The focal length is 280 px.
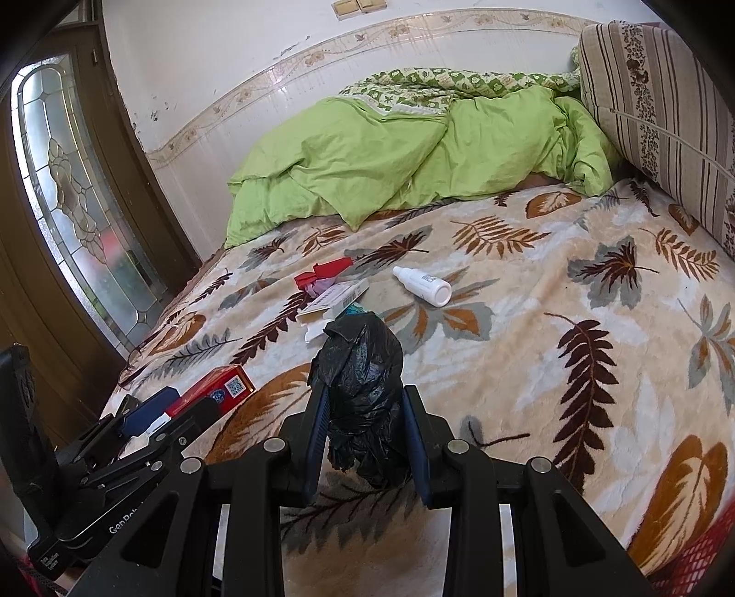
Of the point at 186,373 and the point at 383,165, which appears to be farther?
the point at 383,165

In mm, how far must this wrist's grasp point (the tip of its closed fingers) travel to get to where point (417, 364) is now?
136

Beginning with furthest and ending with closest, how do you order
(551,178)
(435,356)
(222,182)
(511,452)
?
(222,182)
(551,178)
(435,356)
(511,452)

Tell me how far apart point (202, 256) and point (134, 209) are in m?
0.41

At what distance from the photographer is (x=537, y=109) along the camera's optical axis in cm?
42.0

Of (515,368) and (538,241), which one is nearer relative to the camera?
(515,368)

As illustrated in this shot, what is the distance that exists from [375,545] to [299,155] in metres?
0.70

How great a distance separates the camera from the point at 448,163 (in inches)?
21.43

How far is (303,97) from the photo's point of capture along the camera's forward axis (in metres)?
0.73

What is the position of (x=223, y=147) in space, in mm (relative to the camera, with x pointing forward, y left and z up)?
(870, 549, 670)

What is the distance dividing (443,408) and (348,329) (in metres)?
0.13

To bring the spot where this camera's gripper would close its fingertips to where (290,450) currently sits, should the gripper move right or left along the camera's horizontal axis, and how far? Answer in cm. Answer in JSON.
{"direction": "left", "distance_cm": 2.3}

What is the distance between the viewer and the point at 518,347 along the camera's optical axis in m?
0.22

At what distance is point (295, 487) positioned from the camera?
0.218ft

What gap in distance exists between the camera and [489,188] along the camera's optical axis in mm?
515

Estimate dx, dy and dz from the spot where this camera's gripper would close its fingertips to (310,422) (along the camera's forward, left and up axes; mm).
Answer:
(-38, 19, 0)

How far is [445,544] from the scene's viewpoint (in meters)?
0.13

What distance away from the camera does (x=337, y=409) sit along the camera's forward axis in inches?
4.60

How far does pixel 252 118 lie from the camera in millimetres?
792

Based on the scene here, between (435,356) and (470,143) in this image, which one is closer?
(435,356)

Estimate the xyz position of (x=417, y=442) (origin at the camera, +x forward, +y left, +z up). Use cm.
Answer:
(8.4, -1.8, -4.0)

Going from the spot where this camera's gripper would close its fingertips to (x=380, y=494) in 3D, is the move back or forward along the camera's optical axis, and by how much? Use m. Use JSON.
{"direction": "forward", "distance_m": 0.037}

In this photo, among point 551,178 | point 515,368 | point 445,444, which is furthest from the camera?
point 551,178

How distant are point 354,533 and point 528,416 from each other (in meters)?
0.15

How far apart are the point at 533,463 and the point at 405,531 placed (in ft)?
0.41

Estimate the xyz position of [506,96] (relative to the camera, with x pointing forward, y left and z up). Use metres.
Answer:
(0.480, -0.366, 0.561)

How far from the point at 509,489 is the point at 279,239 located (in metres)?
0.69
